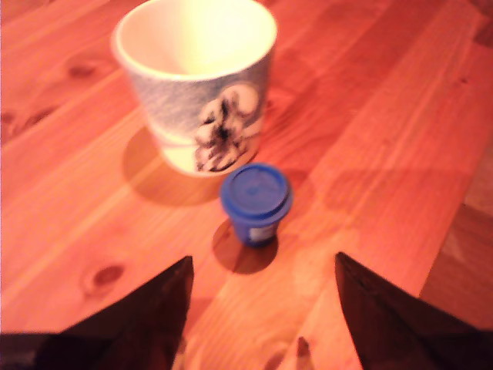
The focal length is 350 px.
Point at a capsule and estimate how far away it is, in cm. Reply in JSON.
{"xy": [257, 202], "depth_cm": 16.7}
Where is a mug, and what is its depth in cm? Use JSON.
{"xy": [196, 85], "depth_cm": 16.1}
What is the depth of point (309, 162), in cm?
23.4
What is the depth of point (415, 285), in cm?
18.5
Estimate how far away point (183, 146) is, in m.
0.20
